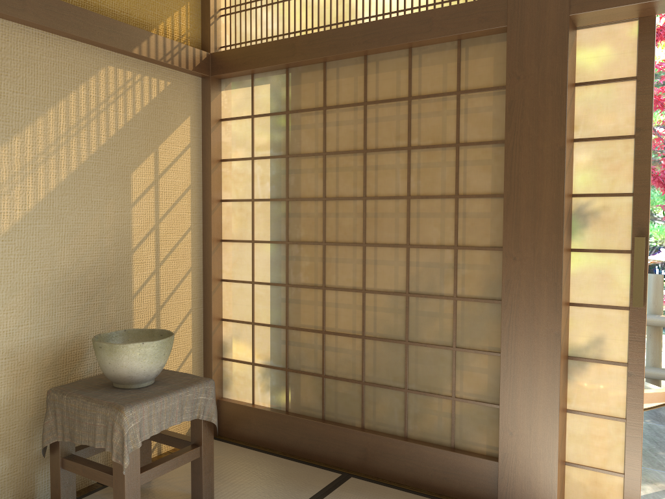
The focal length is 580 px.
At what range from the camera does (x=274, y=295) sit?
3.42 meters

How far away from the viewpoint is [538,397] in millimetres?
2556

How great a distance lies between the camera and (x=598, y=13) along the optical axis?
2.40m

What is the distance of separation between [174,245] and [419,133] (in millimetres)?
1560

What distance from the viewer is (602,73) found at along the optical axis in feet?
8.38

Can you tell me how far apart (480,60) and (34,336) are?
2.46 m

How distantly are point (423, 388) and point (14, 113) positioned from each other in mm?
2329

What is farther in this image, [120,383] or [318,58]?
[318,58]

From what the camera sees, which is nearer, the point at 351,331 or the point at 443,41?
the point at 443,41

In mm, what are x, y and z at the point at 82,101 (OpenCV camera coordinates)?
(-1237, -733, 2845)

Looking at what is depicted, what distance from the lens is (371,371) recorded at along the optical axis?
122 inches

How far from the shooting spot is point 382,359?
306 cm

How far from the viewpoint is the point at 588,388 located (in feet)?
8.65

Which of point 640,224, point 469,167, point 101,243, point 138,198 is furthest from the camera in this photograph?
point 138,198

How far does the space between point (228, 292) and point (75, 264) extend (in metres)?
1.01

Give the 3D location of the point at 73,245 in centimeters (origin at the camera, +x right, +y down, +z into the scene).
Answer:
(-127, -2, 283)

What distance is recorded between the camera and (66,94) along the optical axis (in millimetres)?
2774

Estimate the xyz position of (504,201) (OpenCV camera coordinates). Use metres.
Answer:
(0.78, -0.22, 2.60)

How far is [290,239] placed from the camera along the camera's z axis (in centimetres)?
334

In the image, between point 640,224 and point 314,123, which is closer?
point 640,224

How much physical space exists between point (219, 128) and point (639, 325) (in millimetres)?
2544

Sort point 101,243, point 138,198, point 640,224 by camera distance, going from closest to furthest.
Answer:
point 640,224 < point 101,243 < point 138,198
